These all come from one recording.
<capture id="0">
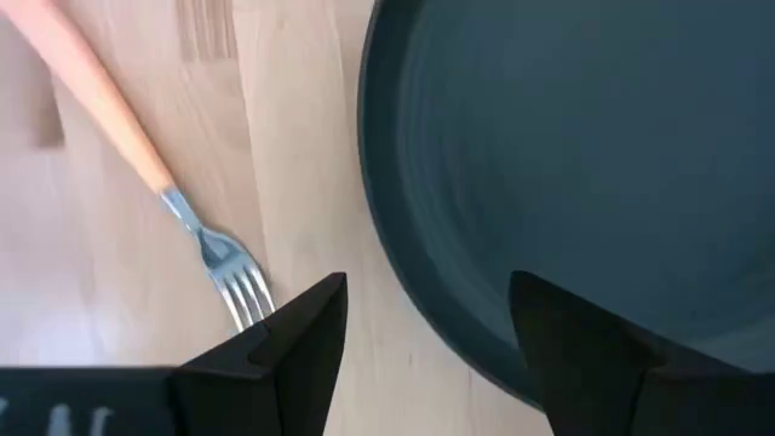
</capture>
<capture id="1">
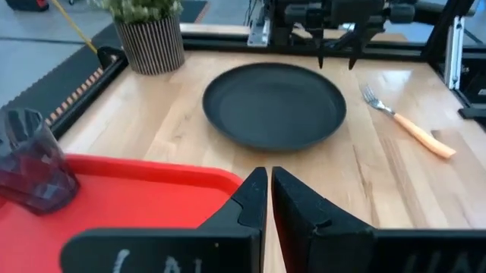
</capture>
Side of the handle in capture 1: right.
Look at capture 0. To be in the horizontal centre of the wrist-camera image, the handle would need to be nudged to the right.
